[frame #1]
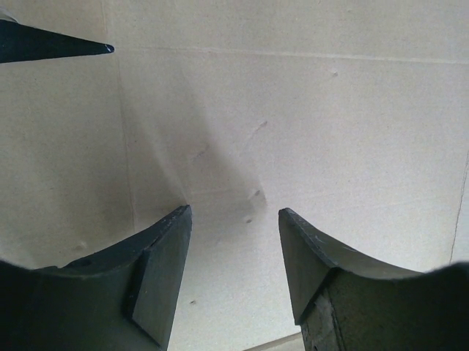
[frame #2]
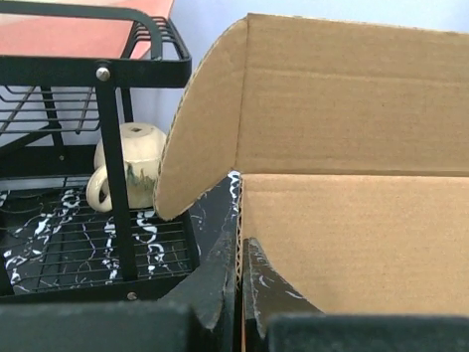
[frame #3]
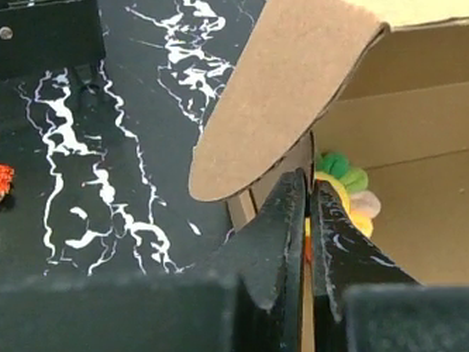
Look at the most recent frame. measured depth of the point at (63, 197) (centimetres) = 34.9
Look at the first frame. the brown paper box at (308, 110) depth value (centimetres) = 16.3
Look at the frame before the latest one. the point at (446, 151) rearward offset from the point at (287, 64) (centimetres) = 2.7
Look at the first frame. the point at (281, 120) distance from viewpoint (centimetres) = 15.8
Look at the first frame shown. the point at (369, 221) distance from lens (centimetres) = 19.8
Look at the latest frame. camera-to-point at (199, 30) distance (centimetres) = 46.7
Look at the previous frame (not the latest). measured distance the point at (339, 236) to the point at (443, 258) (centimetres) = 5.1
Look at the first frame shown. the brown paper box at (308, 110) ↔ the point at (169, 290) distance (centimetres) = 11.8
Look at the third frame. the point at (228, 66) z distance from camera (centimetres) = 43.1
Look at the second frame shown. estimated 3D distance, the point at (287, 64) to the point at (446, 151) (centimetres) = 8.1
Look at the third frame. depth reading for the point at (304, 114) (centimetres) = 12.8
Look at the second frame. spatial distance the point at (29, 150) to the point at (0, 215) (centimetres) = 9.1
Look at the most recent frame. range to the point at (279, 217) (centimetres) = 10.9
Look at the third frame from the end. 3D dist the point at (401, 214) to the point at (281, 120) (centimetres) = 12.3
